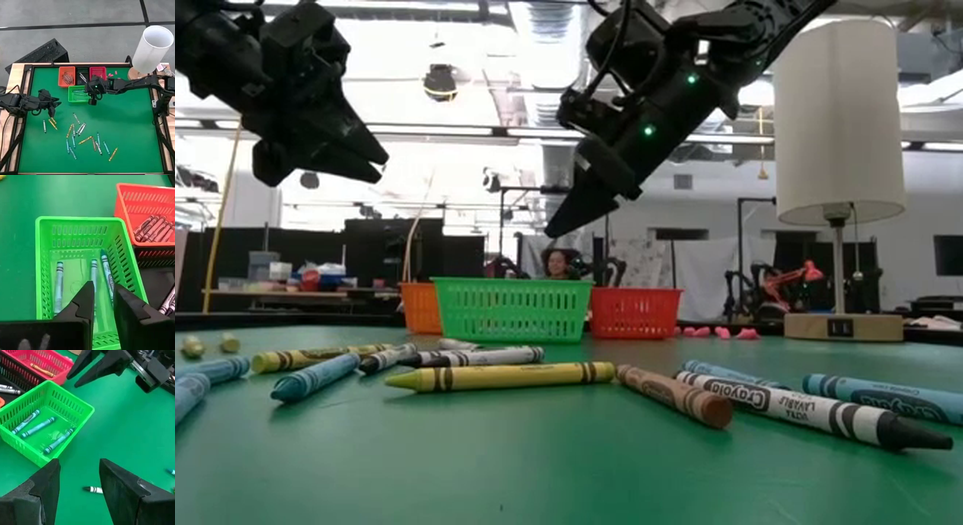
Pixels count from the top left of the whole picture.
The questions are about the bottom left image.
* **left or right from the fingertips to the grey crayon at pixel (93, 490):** Right.
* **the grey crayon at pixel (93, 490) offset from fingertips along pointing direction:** 121 millimetres.
